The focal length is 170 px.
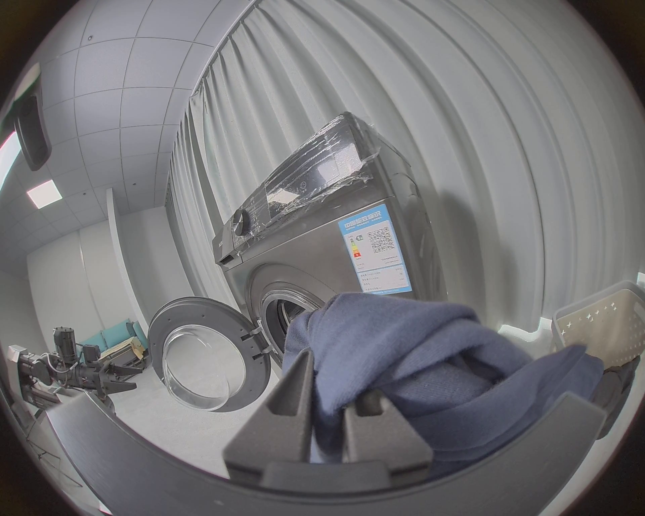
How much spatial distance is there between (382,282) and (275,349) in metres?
0.46

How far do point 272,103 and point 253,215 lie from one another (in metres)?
1.01

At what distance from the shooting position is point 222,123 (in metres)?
1.13

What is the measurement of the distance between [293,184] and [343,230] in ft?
0.34

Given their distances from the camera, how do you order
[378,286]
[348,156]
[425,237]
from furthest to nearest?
[425,237]
[378,286]
[348,156]

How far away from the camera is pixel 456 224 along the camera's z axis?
586 millimetres

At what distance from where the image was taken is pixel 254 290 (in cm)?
46.9

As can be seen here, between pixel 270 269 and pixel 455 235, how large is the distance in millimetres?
710

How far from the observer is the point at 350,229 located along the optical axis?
0.720ft

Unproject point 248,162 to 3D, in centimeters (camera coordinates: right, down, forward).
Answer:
(-51.7, -67.1, 107.6)

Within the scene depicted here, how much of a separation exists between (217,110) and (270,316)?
189.3cm

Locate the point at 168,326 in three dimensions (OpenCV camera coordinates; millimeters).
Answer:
(-501, 226, 428)

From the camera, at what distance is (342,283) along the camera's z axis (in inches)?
10.07

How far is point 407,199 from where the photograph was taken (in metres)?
0.25

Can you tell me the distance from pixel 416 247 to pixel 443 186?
1.896ft

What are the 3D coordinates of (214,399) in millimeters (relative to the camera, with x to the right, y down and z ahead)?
(-390, 513, 451)

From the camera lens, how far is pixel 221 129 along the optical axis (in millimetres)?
1192

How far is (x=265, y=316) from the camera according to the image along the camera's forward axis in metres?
0.47

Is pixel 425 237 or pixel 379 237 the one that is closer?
pixel 379 237

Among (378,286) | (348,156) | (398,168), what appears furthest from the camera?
(398,168)

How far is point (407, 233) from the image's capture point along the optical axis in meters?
0.20

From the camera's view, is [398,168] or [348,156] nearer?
[348,156]
